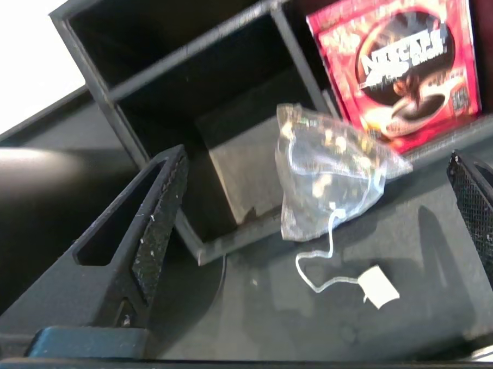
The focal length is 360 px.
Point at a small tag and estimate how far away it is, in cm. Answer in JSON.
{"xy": [379, 286], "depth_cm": 21.3}
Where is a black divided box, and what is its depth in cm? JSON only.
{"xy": [104, 91], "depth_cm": 14.8}
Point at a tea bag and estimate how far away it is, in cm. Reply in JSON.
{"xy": [325, 173], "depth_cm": 12.9}
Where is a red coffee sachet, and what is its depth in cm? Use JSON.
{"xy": [403, 58], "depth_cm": 16.2}
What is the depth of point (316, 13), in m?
0.155
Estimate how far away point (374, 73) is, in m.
0.167
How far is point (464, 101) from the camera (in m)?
0.174
